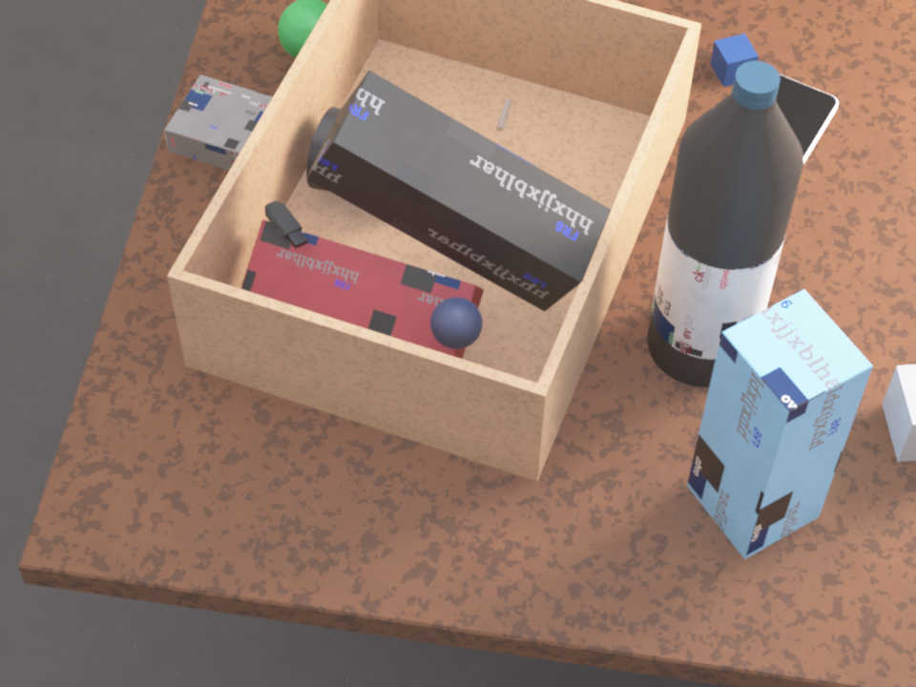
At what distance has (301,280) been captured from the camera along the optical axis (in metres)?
1.40

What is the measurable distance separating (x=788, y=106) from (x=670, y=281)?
322 mm

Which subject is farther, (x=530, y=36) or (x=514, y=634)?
(x=530, y=36)

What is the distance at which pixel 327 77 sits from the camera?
5.016 ft

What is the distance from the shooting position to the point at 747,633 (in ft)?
4.27

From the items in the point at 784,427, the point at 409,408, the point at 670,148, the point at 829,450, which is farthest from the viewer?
the point at 670,148

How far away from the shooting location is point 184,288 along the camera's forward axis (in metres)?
1.34

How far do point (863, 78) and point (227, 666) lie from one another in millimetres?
917

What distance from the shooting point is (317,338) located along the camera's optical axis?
1325 millimetres

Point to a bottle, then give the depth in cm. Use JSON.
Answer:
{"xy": [723, 224], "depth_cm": 125.8}

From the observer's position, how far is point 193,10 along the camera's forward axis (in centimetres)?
251.4

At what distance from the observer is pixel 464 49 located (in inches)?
63.27

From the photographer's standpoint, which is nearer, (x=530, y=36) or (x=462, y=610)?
(x=462, y=610)

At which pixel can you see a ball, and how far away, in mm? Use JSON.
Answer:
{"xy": [456, 322], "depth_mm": 1337}

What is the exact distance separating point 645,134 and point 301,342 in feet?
1.06

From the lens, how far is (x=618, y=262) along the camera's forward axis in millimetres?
1445

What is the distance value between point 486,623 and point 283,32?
1.932 feet

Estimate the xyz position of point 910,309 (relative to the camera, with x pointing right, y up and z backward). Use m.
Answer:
(0.374, 0.028, -1.471)

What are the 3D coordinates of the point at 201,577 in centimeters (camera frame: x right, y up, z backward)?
(-19.0, -17.4, -132.3)
